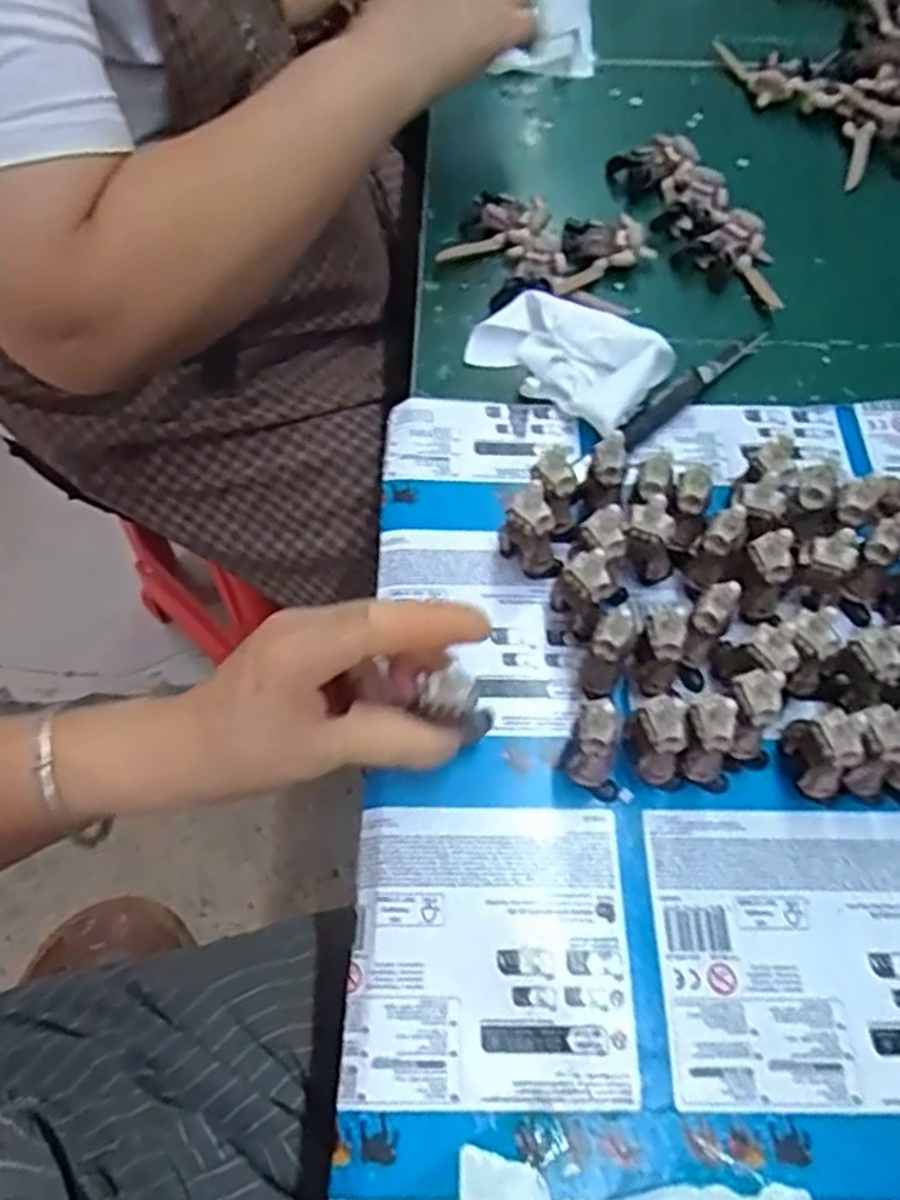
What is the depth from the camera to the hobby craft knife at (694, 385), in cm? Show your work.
Edges: (624, 445), (764, 332)
True size across the view: about 10.4 cm
Size in pixels = sqrt((764 - 624)^2 + (445 - 332)^2) = 180 px
Focal length: about 800 px
Depth = focal length * true size / size in pixels = 800 * 10.4 / 180 = 46.2 cm
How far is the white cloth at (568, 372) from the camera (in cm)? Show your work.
Edges: (489, 317), (648, 396)
True size across the view: about 10.1 cm
Size in pixels = sqrt((648 - 489)^2 + (396 - 317)^2) = 178 px
Depth = focal length * true size / size in pixels = 800 * 10.1 / 178 = 45.4 cm
